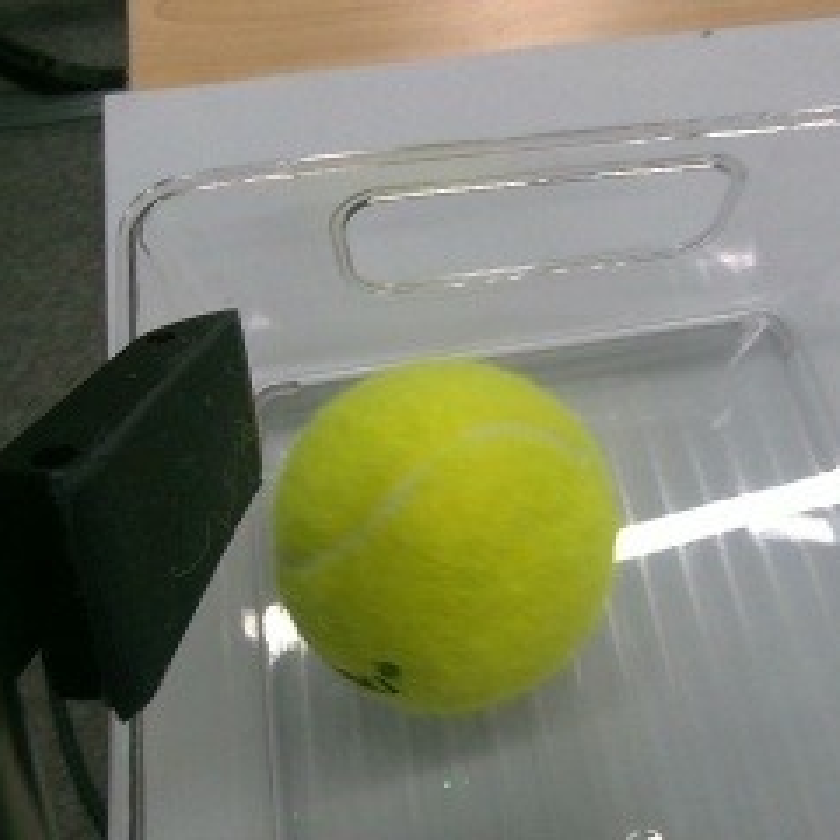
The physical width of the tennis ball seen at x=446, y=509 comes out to 0.06 m.
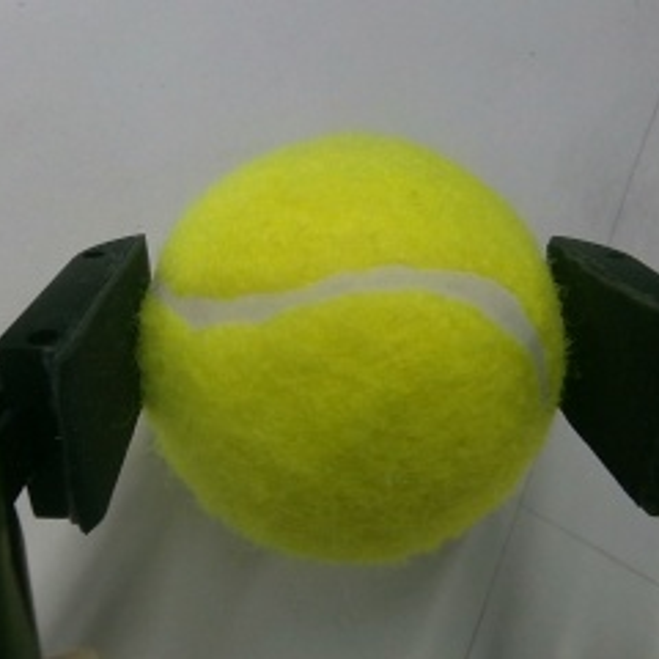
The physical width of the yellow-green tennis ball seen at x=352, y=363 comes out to 0.06 m.
